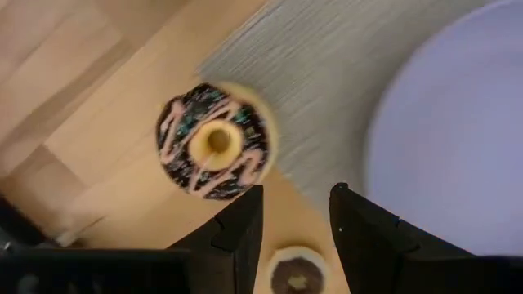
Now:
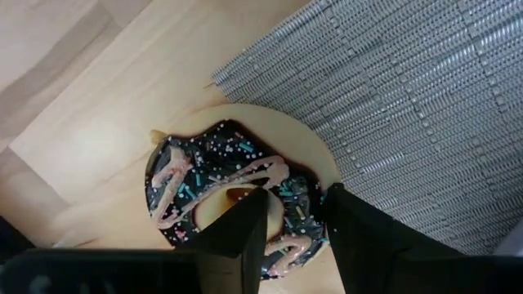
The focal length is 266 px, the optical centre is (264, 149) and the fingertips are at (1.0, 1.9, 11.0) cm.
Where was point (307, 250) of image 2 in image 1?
[262, 156]
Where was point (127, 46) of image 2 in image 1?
[141, 59]
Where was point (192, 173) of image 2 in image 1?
[185, 116]
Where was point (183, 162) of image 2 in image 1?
[180, 108]
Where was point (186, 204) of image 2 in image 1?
[183, 138]
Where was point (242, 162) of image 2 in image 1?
[213, 103]
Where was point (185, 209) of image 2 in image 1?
[182, 142]
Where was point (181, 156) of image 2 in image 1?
[180, 104]
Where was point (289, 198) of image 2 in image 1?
[243, 122]
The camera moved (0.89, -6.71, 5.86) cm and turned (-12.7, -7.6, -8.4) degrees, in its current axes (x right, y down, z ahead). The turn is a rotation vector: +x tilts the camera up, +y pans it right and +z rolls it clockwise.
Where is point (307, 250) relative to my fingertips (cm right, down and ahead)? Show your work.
Match in image 1: (262, 156)
Lens distortion: small
Corrected for the turn = (262, 156) rotated by (12.7, 7.6, 8.4) degrees = (301, 99)
Parallax in y = 99 - 250 = -151 px
Pixels from centre = 99 - 149 = -50 px
Depth = (focal length · move down - pixels from centre · move ahead) / parallax = (266 · (-6.71) - (-50) · 5.86) / (-151) = (-1784.86 - (-293)) / (-151) = -1491.86 / (-151) = 9.9 cm
Right of the camera = (x - centre x) · depth / focal length = (307 - 264) · 9.9 / 266 = 1.6 cm
Down from the camera = (y - centre y) · depth / focal length = (250 - 149) · 9.9 / 266 = 3.8 cm
From the fingertips = (right, down, depth) - fingertips = (1.6, 3.8, 9.9) - (1.0, 1.9, 11.0) = (0.6, 1.9, -1.1) cm
Is that point where the fingertips would close? maybe
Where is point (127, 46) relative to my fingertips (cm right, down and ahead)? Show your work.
Match in image 1: (141, 59)
Lens distortion: small
Corrected for the turn = (141, 59) rotated by (12.7, 7.6, 8.4) degrees = (190, -23)
Parallax in y = -23 - 46 = -69 px
Pixels from centre = -23 - 149 = -172 px
Depth = (focal length · move down - pixels from centre · move ahead) / parallax = (266 · (-6.71) - (-172) · 5.86) / (-69) = (-1784.86 - (-1007.92)) / (-69) = -776.94 / (-69) = 11.3 cm
Right of the camera = (x - centre x) · depth / focal length = (127 - 264) · 11.3 / 266 = -5.8 cm
Down from the camera = (y - centre y) · depth / focal length = (46 - 149) · 11.3 / 266 = -4.4 cm
From the fingertips = (right, down, depth) - fingertips = (-5.8, -4.4, 11.3) - (1.0, 1.9, 11.0) = (-6.8, -6.3, 0.3) cm
Is that point where the fingertips would close? no
